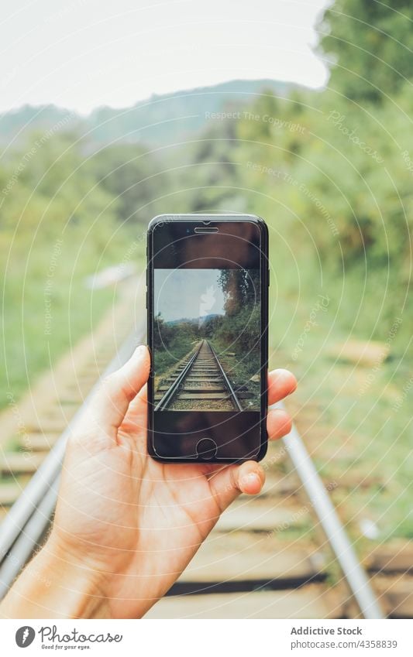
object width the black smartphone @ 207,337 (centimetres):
6.6
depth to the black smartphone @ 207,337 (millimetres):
491
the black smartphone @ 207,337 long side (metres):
0.137
